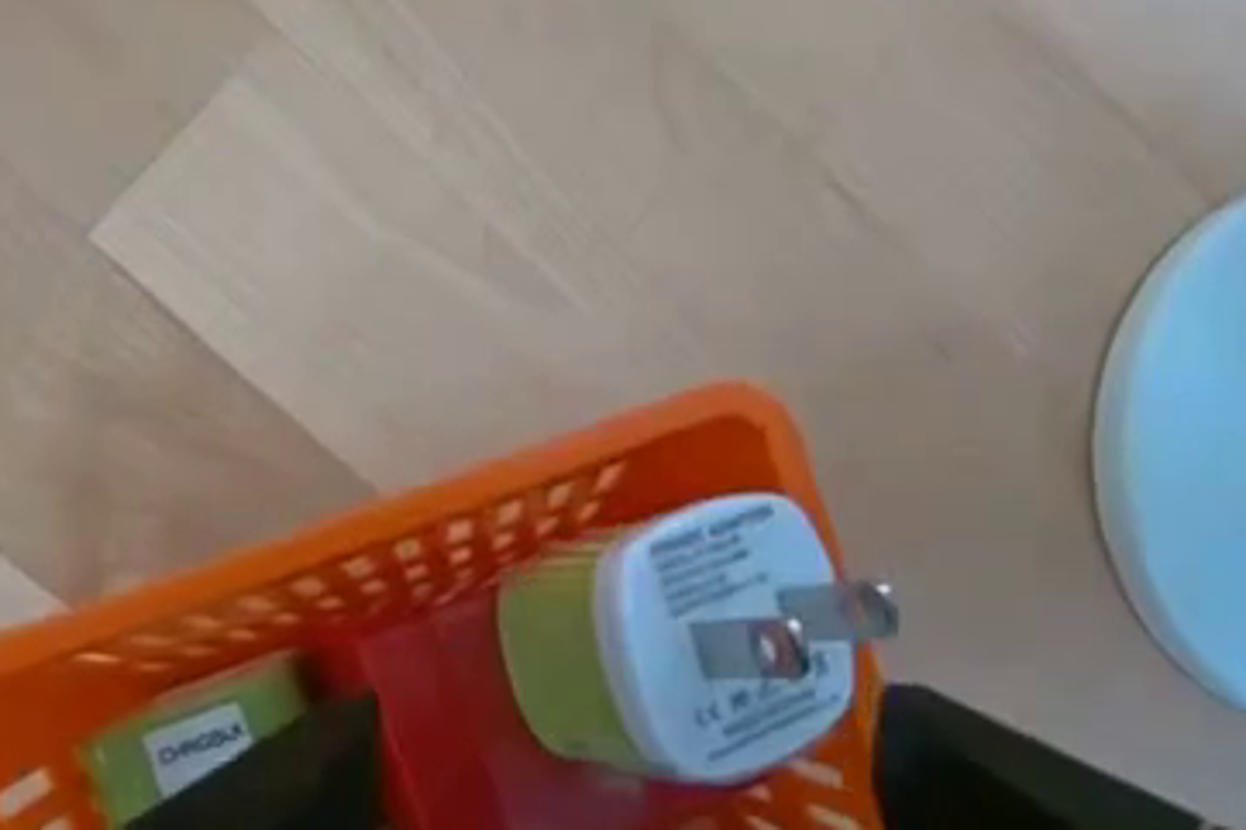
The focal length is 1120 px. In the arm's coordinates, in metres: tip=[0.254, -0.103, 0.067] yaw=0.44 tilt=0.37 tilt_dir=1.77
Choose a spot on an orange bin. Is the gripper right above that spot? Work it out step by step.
Orange bin: at (8, 745)
Spot straight below the gripper: (624, 718)
Gap right in the image ≈ -0.074 m
Gap up in the image ≈ -0.007 m
Image right, in the arm's axes = (cos(yaw), sin(yaw)) = (cos(0.44), sin(0.44)) = (0.905, 0.426)
Image up, in the arm's axes = (-sin(yaw), cos(yaw)) = (-0.426, 0.905)
Move = gap right · image right + gap up · image up = -0.074 · (0.905, 0.426) + (-0.007) · (-0.426, 0.905) = (-0.064, -0.038) m
Goal = tip + move = (0.254, -0.103) + (-0.064, -0.038) = (0.190, -0.141) m
Distance to move = √((-0.064)² + (-0.038)²) = 0.074 m
Lined up (within 0.02 m)? 0.074 ≥ 0.02, so no
